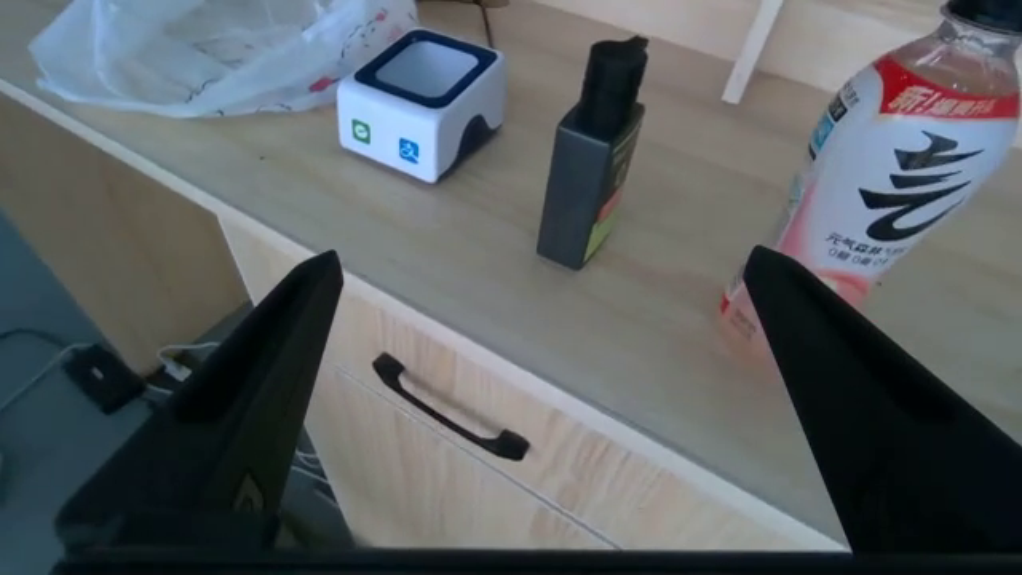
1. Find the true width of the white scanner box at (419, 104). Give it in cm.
13.0cm
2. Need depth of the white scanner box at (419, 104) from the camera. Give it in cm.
37.7cm
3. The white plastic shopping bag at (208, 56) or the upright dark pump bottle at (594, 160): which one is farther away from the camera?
The white plastic shopping bag
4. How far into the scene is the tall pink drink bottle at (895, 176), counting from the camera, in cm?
20.4cm
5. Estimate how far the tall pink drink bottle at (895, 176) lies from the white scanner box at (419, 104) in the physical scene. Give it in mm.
293mm
